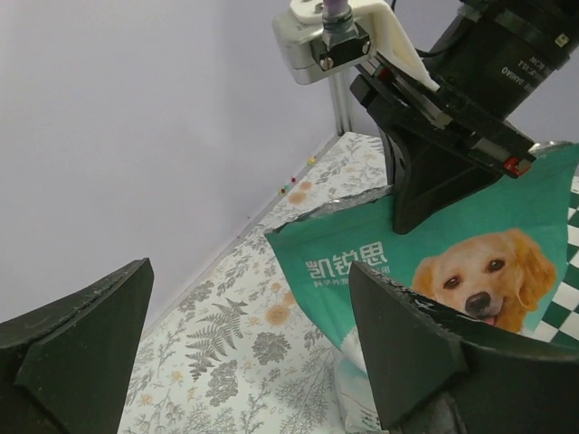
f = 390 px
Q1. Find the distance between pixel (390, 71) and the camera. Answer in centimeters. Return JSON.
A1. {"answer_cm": 21.5}

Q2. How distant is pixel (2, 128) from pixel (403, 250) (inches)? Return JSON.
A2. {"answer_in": 18.7}

